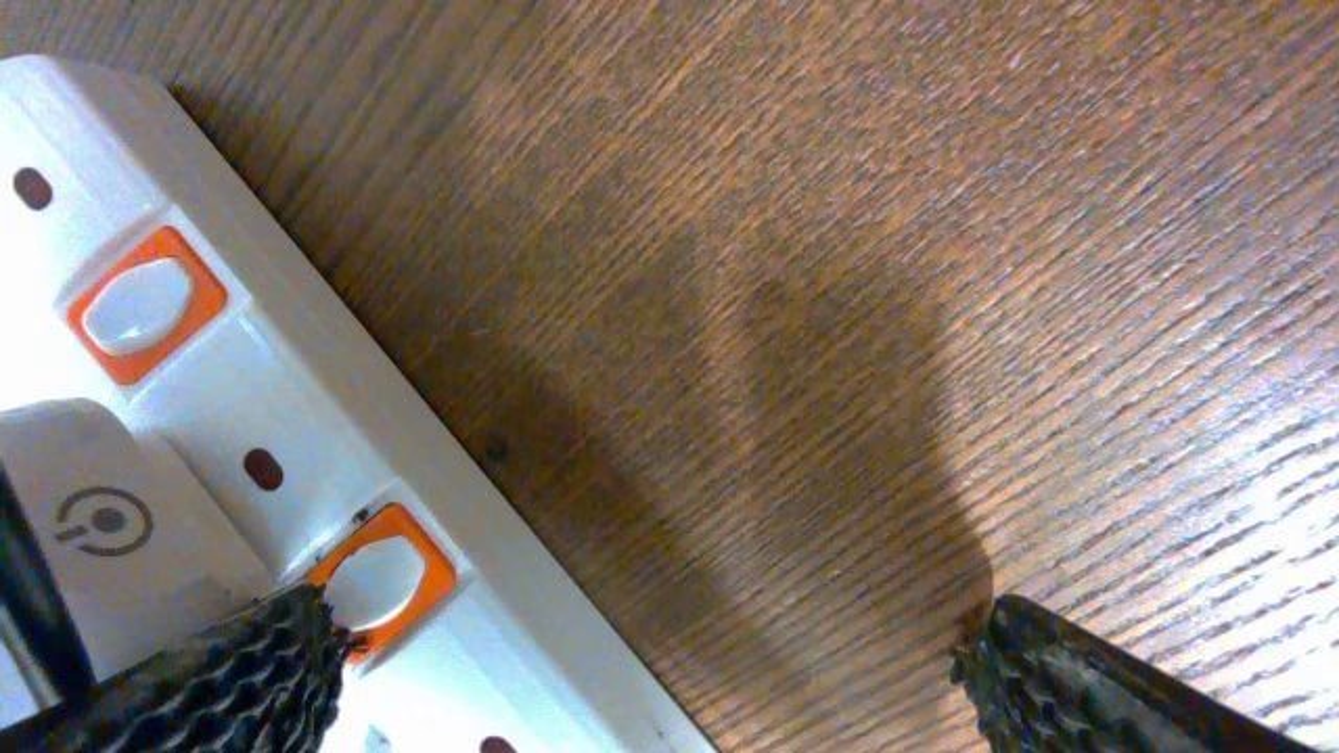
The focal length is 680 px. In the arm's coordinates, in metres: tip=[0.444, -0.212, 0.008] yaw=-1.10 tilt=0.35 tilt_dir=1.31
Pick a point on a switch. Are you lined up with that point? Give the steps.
Switch: at (132, 314)
Spot straight below the gripper: (693, 561)
Gap right in the picture ≈ -0.080 m
Gap up in the picture ≈ 0.042 m
Picture right, in the arm's axes = (cos(yaw), sin(yaw)) = (cos(-1.10), sin(-1.10)) = (0.454, -0.891)
Picture up, in the arm's axes = (-sin(yaw), cos(yaw)) = (0.891, 0.454)
Move = gap right × picture right + gap up × picture up = -0.080 × (0.454, -0.891) + 0.042 × (0.891, 0.454) = (0.001, 0.090) m
New position = tip + move = (0.444, -0.212) + (0.001, 0.090) = (0.445, -0.122) m
Length of the move = √(0.001² + 0.090²) = 0.090 m
Lined up (within 0.02 m)? 0.090 ≥ 0.02, so no
